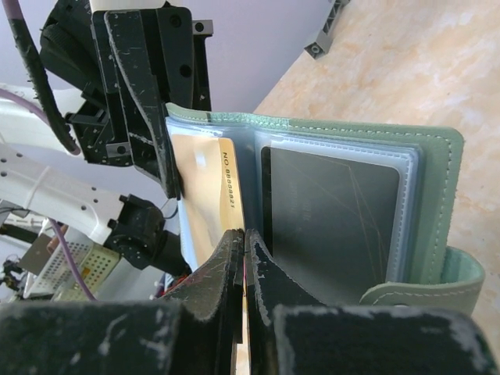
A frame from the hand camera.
[request] Is the card holder near x=424, y=146 closer to the image's right edge than to its left edge?
[reply] yes
[request] Pushing the card holder near x=424, y=146 rightward: does that bring it nearer the image centre?
[reply] no
